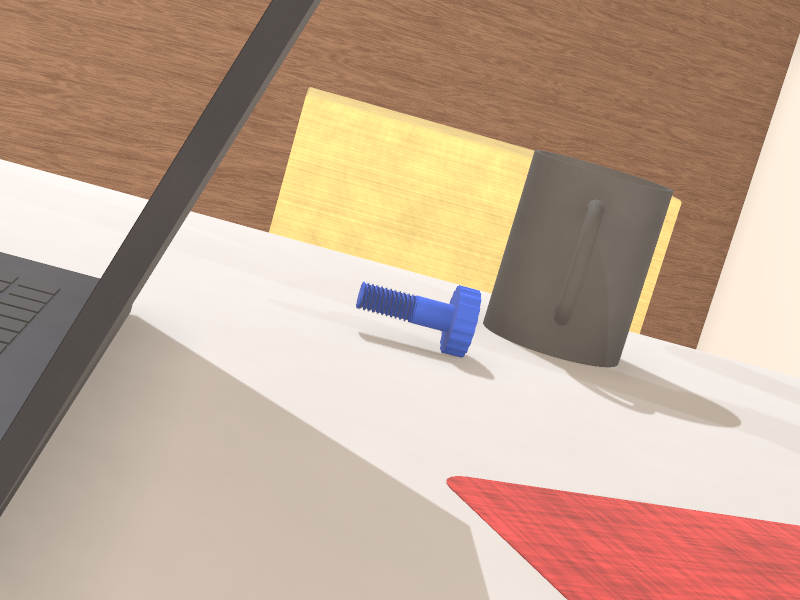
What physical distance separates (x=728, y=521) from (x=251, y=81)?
1.239 ft

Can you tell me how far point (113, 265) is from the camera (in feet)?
1.165

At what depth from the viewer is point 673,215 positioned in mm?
3311

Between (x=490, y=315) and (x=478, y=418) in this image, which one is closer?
(x=478, y=418)

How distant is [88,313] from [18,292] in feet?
0.958

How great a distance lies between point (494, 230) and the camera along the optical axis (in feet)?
10.826

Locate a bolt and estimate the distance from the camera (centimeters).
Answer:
(429,313), 81.5 centimeters

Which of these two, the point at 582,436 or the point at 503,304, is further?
the point at 503,304

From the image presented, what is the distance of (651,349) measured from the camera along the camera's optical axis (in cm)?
103.4

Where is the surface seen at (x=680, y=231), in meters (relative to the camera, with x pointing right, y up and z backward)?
(0.935, 0.228, -4.995)

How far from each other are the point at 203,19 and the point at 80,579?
11.722 feet

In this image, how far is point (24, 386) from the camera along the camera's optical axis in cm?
51.4

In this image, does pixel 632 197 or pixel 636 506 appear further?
pixel 632 197

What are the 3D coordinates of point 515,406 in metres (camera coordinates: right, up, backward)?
(0.058, -0.053, -0.749)

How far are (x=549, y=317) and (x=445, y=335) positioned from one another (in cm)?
10.2

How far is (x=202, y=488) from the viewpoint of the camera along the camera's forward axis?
50.1 centimetres

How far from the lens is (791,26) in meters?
4.981

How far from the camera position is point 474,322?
807 millimetres
